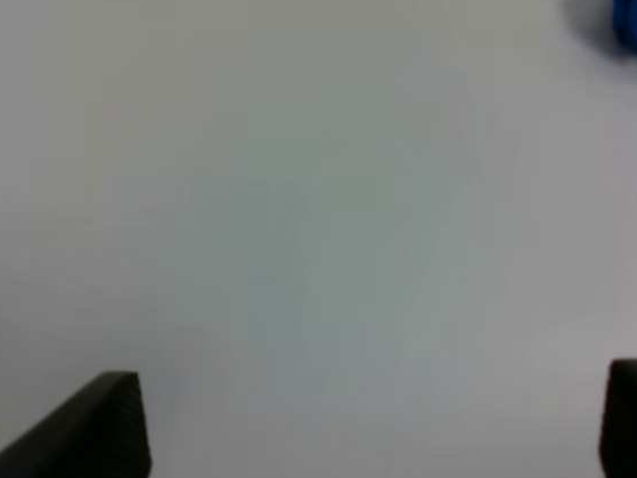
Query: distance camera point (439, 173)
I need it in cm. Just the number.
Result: 39.6
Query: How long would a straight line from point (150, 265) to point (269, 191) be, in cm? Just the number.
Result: 7.7
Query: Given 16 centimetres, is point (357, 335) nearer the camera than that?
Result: no
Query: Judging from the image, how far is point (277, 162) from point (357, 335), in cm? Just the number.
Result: 11.1
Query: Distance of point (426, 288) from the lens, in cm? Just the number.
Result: 36.9
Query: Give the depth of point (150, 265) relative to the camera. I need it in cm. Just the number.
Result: 37.4
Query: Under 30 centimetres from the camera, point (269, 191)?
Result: no
